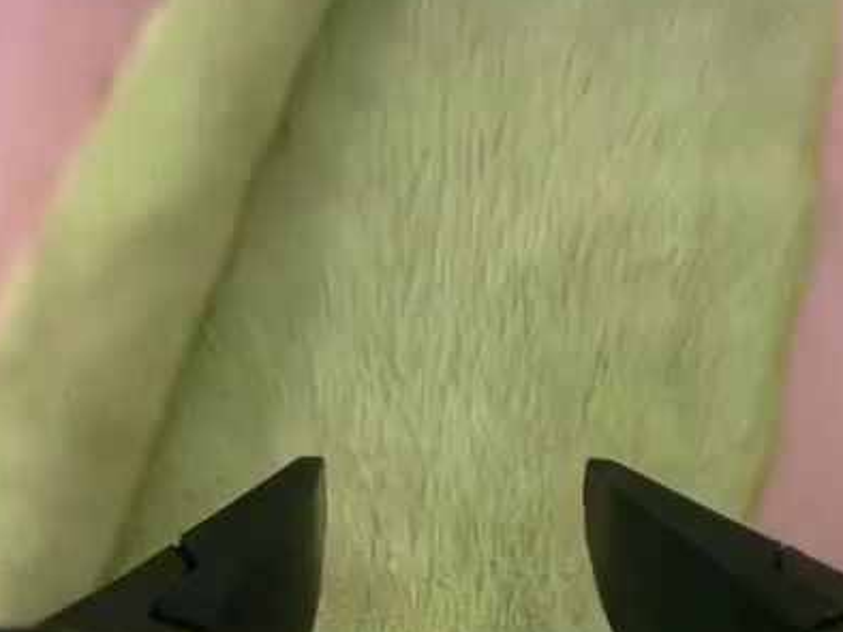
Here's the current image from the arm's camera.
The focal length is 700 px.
Prompt: If the end effector wanted to touch the lime green microfiber towel at column 422, row 256, how should it shift along each of its own axes? Use cm. Digits only. Positive means right and down and forward.
Response: (-0.3, -2.3, +7.0)

